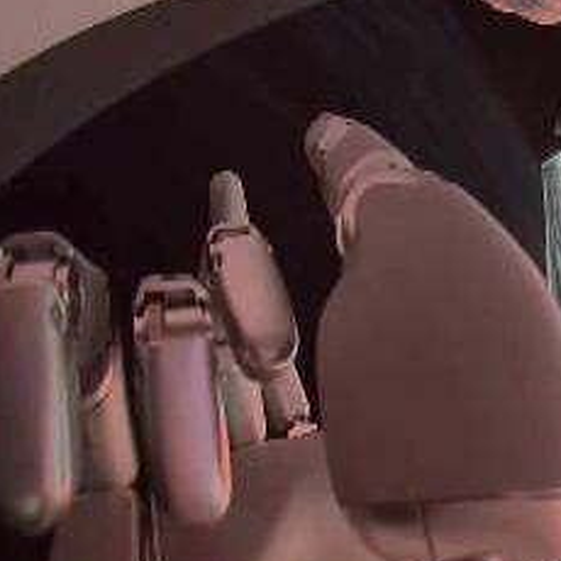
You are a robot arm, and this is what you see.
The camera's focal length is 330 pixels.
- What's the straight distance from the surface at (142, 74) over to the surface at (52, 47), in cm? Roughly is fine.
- 14 centimetres or so.
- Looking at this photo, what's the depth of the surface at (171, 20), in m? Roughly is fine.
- Roughly 0.28 metres.
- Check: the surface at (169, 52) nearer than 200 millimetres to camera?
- nope
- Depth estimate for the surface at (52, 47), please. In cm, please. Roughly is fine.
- Somewhere near 18 centimetres.
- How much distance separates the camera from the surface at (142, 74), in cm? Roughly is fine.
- 31 centimetres or so.
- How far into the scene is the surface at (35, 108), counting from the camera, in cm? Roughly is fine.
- Estimated at 21 centimetres.
